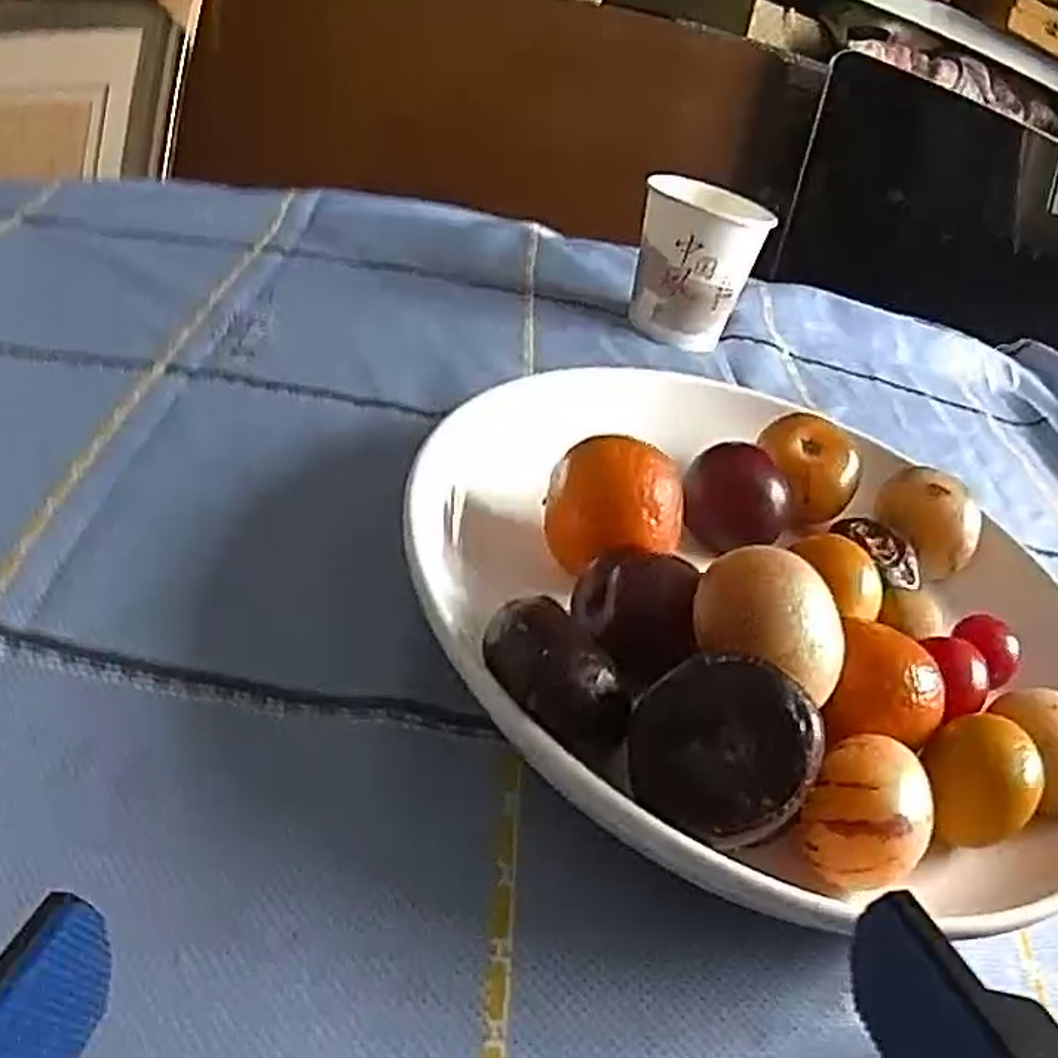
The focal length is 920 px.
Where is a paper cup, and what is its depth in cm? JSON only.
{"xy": [701, 238], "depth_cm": 42.7}
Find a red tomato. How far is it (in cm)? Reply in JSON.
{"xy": [981, 632], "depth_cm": 27.8}
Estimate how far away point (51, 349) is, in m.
0.35
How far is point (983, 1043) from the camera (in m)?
0.08
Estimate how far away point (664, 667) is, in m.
0.23
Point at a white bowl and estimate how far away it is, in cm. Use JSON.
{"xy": [478, 478], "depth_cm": 29.0}
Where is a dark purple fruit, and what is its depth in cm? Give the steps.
Location: (726, 739)
Edge pixels: (639, 700), (808, 791)
Apparent size = √((808 − 639)² + (791 − 700)²) = 192 px
Physical size ≈ 4.1 cm
Distance = focal length × physical size / apparent size = 920 × 4.1 / 192 = 19.6 cm
